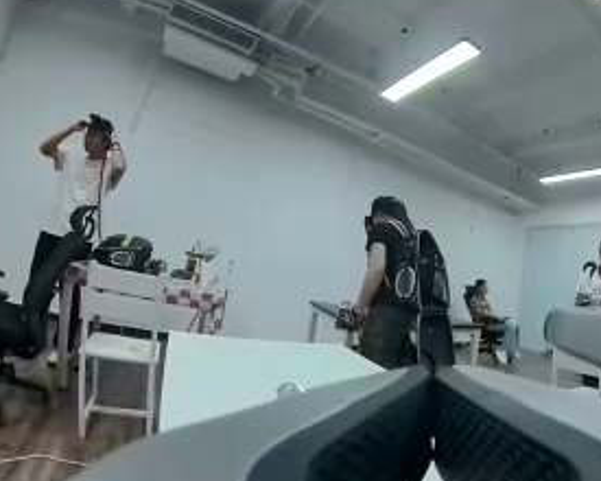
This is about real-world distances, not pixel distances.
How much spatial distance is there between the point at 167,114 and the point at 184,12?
41.96 inches

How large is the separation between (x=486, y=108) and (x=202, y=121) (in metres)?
3.72

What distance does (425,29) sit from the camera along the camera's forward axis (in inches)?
112.79

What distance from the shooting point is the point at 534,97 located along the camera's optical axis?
129.30 inches

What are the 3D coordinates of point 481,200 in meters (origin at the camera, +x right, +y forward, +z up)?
(3.076, 5.054, 0.689)

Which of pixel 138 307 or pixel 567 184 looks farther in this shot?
pixel 567 184

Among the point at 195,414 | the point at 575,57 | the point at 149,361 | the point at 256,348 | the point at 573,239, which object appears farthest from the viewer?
the point at 573,239

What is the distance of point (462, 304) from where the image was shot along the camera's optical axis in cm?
478.1

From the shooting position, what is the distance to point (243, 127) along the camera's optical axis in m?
3.77

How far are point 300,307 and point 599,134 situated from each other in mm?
4852

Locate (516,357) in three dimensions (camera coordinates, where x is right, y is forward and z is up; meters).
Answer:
(2.889, 3.837, -1.766)

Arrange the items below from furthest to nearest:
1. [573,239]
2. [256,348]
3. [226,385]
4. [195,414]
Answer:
[573,239] > [256,348] > [226,385] > [195,414]

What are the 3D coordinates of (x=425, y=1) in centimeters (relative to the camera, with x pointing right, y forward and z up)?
(100.0, 249.8, 227.8)

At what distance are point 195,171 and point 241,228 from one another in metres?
0.77

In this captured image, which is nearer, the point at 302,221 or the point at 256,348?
the point at 256,348

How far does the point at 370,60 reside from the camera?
3.66 metres

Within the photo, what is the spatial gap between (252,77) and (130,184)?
1.76 meters

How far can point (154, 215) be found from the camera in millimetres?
3495

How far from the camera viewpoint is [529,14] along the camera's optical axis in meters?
2.12

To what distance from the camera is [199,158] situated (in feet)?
11.91

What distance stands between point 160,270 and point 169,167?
140.4 cm

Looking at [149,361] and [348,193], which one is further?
[348,193]

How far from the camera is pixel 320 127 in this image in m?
4.07
